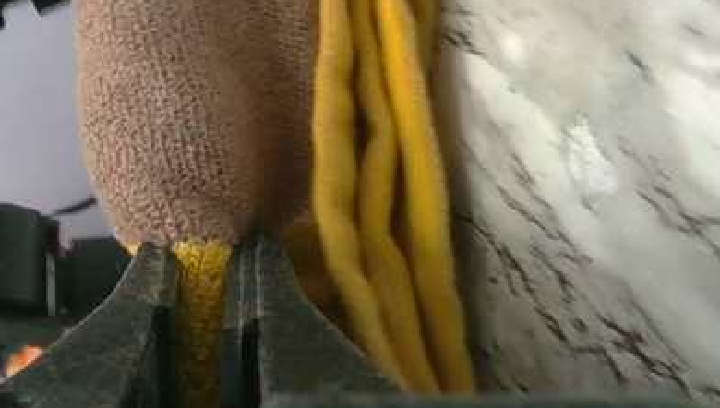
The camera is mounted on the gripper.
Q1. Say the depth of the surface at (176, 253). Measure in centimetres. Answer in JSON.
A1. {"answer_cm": 12.5}

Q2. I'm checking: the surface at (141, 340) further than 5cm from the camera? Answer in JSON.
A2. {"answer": true}

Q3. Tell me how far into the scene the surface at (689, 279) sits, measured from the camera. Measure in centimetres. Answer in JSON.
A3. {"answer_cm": 9.3}

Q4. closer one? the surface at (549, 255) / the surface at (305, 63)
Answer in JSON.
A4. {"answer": "surface at (549, 255)"}

